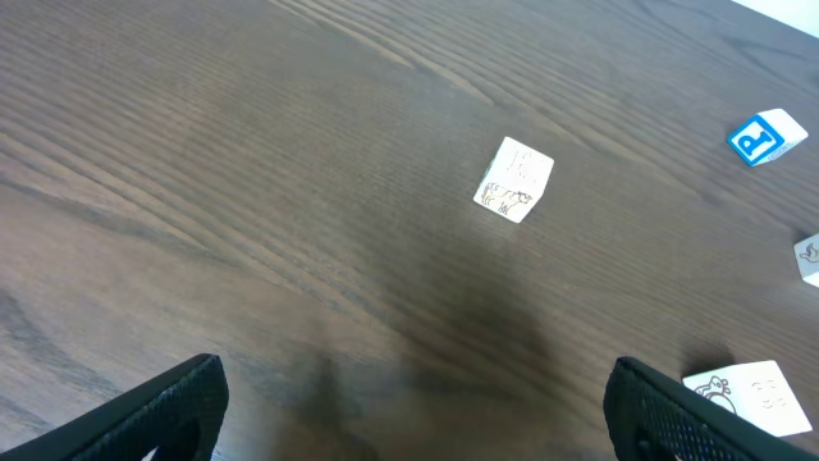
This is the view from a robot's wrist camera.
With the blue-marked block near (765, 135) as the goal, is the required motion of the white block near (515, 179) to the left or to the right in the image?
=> right
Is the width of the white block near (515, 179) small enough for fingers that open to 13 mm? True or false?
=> false
